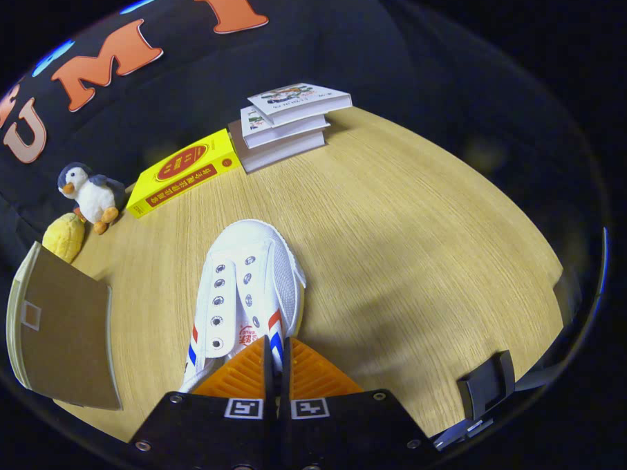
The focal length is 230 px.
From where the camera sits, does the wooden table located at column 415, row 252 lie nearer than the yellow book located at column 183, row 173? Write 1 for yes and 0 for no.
1

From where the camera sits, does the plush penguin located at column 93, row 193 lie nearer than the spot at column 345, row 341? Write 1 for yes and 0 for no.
0

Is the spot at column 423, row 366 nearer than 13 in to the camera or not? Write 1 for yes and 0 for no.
1

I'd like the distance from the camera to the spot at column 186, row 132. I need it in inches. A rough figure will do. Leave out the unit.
21

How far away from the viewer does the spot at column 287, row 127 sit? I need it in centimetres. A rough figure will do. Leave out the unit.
35

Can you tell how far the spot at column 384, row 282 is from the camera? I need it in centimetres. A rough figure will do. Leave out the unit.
21

